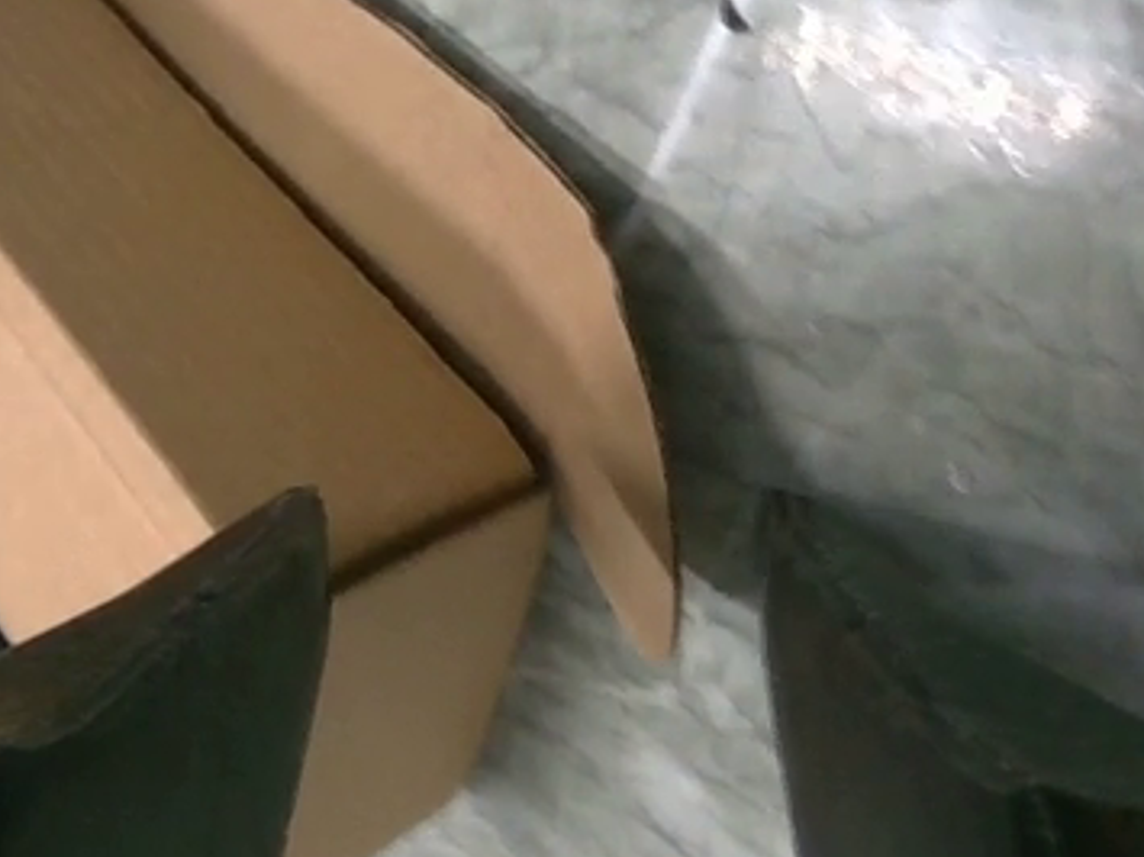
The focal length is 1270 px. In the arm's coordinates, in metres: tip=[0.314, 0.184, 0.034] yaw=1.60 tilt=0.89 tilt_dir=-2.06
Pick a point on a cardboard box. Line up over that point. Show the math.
Cardboard box: pixel (127, 207)
Spot straight below the gripper: (642, 467)
Gap right in the picture ≈ -0.082 m
Gap up in the picture ≈ 0.018 m
Picture right, in the arm's axes = (cos(yaw), sin(yaw)) = (cos(1.60), sin(1.60)) = (-0.029, 1.000)
Picture up, in the arm's axes = (-sin(yaw), cos(yaw)) = (-1.000, -0.029)
Move = gap right × picture right + gap up × picture up = -0.082 × (-0.029, 1.000) + 0.018 × (-1.000, -0.029) = (-0.016, -0.083) m
New position = tip + move = (0.314, 0.184) + (-0.016, -0.083) = (0.298, 0.101) m
Length of the move = √((-0.016)² + (-0.083)²) = 0.085 m
Lined up to begin with (within 0.02 m)? 0.085 ≥ 0.02, so no
